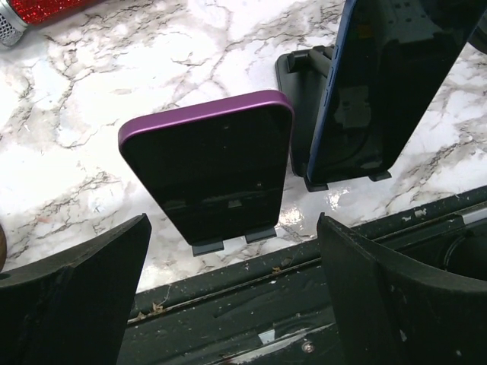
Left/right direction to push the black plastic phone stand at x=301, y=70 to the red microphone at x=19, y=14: left.
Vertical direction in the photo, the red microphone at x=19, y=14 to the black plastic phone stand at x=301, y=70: down.
